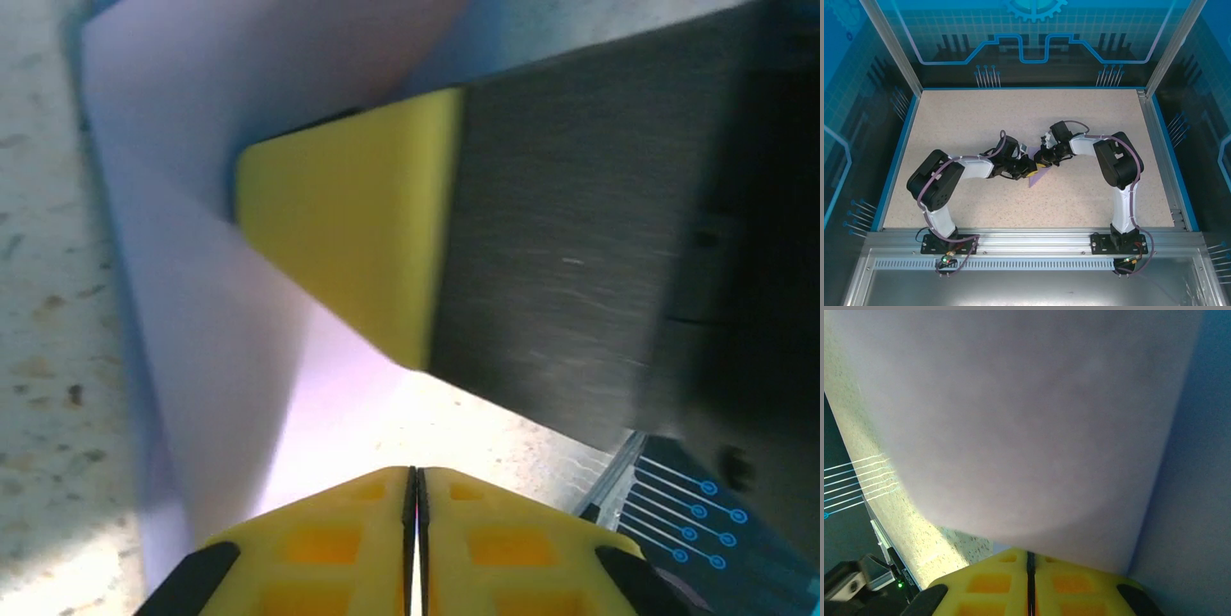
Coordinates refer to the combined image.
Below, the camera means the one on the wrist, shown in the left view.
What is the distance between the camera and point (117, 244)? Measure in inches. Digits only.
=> 2.8
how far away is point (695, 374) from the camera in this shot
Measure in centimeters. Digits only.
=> 6.1
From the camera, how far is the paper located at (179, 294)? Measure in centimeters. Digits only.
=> 8.1
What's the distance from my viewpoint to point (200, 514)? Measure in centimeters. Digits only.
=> 10.0
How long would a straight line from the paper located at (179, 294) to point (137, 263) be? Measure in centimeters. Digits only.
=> 0.9
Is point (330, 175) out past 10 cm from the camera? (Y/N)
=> N.
